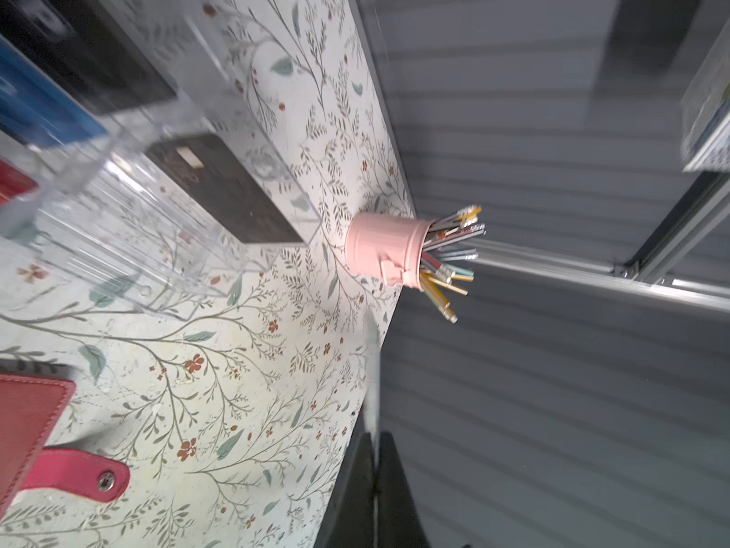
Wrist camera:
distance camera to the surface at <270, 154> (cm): 17.4
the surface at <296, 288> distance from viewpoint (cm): 36.9
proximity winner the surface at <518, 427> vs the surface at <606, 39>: surface at <606, 39>
